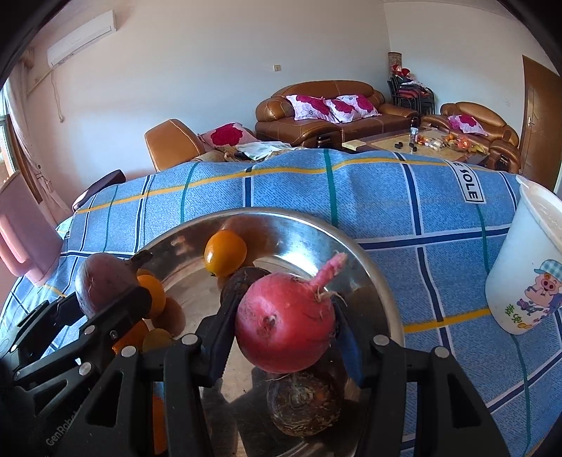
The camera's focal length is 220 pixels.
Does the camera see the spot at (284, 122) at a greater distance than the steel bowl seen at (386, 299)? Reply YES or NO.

YES

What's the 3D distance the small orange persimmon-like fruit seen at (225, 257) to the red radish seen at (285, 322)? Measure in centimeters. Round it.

10 cm

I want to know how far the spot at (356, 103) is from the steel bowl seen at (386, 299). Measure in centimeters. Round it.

279 cm

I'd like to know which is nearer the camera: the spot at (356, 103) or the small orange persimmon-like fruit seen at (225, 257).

the small orange persimmon-like fruit seen at (225, 257)

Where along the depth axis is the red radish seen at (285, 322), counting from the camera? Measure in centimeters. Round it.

9 cm

